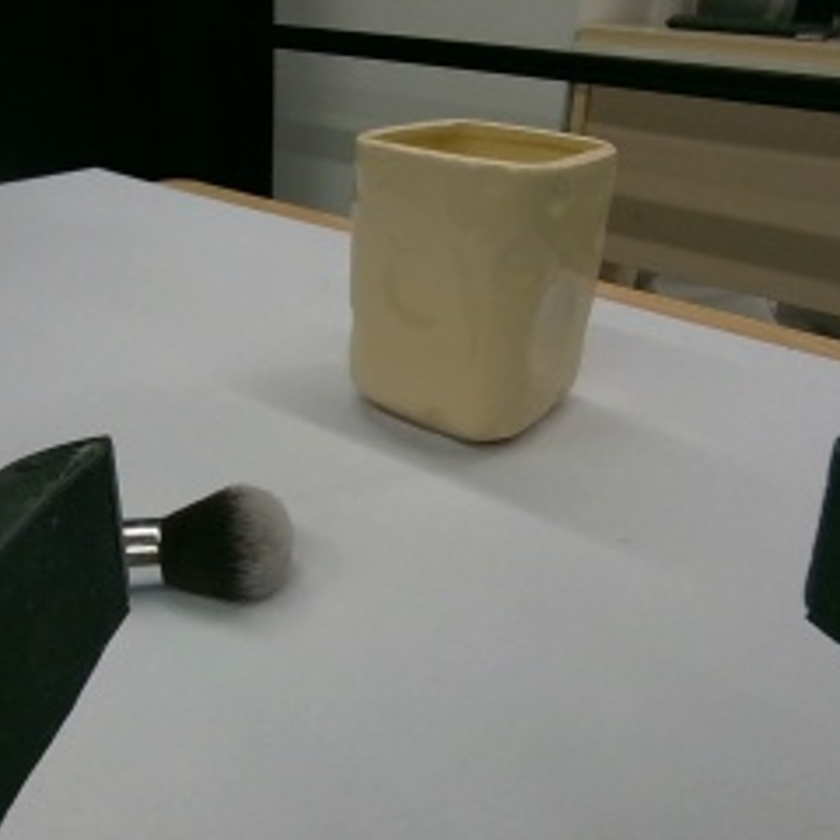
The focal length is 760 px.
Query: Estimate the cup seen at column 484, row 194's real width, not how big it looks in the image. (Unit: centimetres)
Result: Maybe 9.5 cm.
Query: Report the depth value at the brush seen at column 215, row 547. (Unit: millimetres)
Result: Somewhere near 214 mm.
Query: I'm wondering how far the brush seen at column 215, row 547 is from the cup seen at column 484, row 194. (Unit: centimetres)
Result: Just about 14.2 cm.
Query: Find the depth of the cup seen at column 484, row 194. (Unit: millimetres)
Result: It's roughly 252 mm from the lens.
